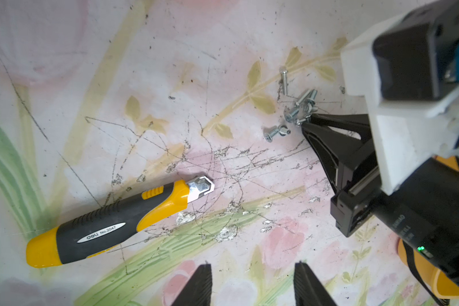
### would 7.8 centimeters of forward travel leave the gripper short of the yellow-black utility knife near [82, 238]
No.

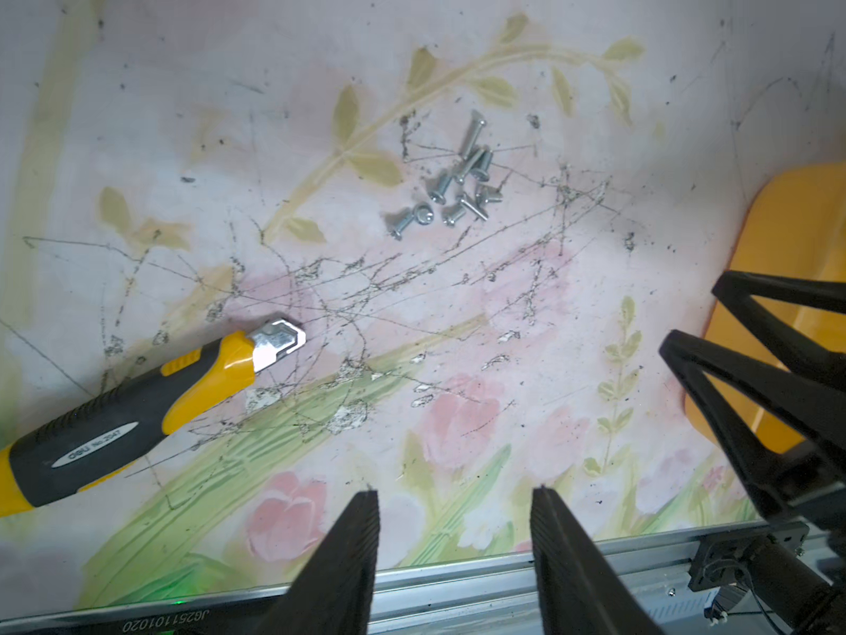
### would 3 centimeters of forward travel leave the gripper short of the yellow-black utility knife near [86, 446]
Yes.

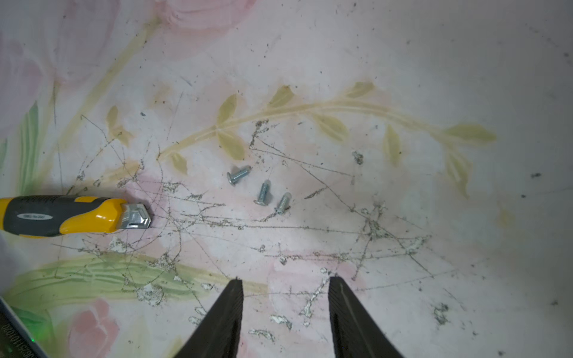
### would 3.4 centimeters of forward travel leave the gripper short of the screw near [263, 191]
Yes.

